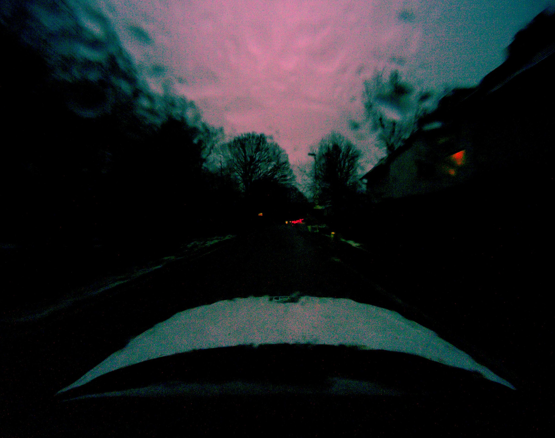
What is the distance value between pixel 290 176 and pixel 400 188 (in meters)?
28.9

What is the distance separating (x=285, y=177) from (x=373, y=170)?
22635 millimetres

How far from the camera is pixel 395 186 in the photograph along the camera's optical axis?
43.6 feet

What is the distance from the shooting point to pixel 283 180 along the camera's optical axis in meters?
36.5

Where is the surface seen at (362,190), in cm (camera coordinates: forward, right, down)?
(2442, 955, -323)

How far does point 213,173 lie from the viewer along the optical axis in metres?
21.4

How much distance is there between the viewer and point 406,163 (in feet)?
43.9

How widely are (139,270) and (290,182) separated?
3748 cm

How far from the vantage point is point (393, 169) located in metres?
13.4

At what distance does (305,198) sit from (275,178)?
1794cm

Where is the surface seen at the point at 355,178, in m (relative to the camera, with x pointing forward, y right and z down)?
(23.57, 8.38, -4.36)

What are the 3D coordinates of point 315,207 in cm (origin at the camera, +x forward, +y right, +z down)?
(2005, 327, -93)

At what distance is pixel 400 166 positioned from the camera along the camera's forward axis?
1335cm

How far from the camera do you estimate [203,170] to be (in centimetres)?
1607

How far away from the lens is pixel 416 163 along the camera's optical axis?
13382 mm

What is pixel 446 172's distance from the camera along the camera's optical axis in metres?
12.8

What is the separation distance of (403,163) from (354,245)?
23.0ft
